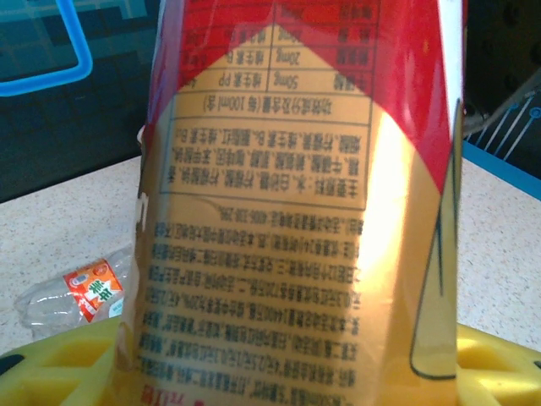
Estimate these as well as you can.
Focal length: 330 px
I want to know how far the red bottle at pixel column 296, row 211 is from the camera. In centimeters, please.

4.7

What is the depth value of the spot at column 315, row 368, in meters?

0.044

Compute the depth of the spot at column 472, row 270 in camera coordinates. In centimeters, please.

41.1

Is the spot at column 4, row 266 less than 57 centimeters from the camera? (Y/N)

Y.

